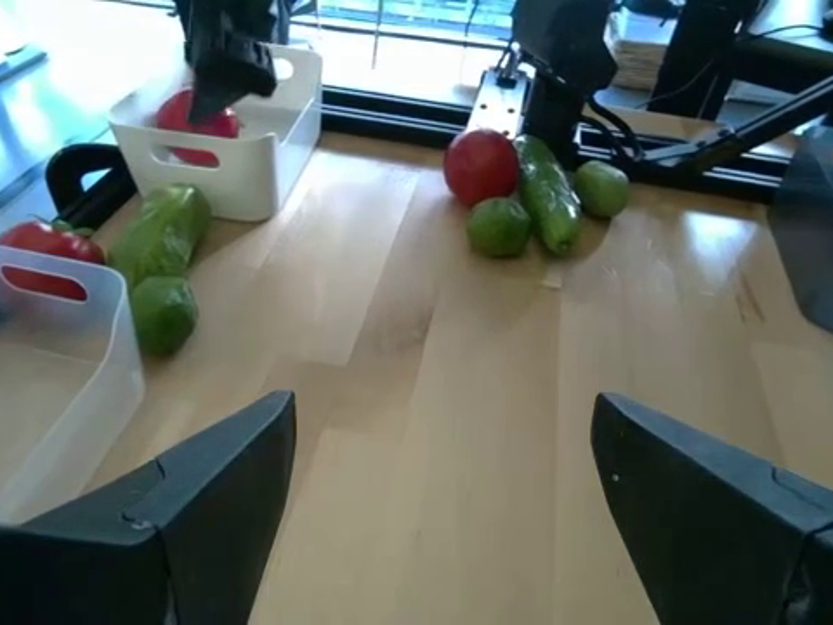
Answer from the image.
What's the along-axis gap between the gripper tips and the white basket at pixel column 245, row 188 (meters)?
0.363
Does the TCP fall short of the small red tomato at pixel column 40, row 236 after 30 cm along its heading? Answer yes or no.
no
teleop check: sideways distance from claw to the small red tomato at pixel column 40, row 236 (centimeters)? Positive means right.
-23.9
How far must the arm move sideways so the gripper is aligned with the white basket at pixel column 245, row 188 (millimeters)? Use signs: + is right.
-135
